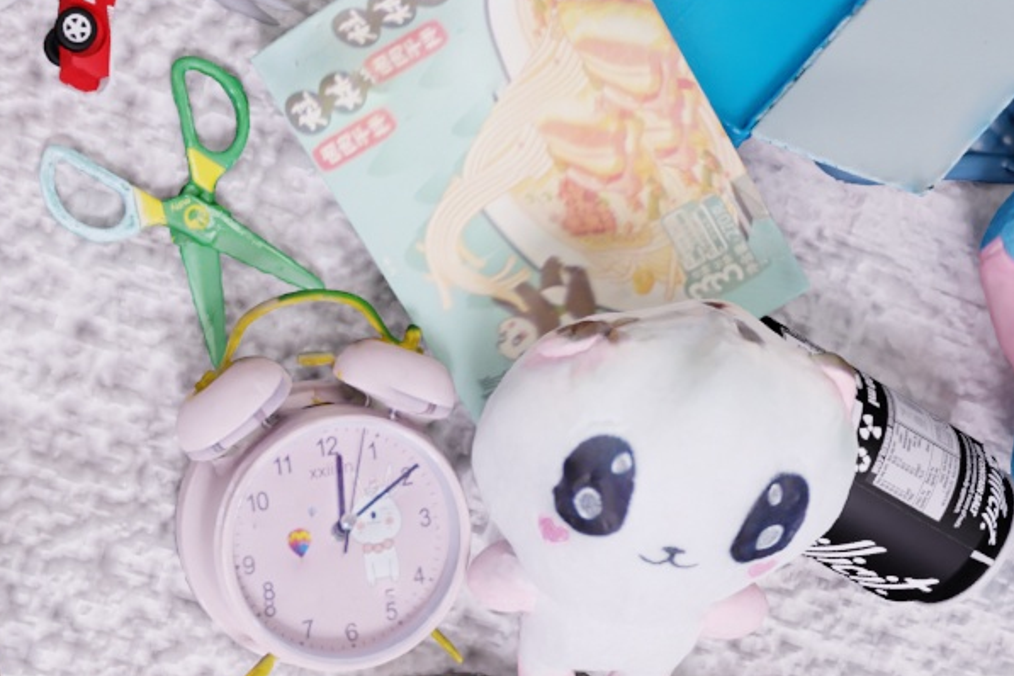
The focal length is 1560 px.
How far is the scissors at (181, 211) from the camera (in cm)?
62.5
